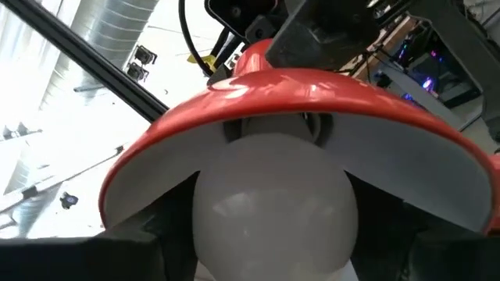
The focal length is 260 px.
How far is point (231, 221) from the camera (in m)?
0.071
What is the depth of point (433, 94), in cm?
187.9
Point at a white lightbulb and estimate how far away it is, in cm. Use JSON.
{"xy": [275, 211], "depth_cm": 7.1}
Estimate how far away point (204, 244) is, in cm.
7.6
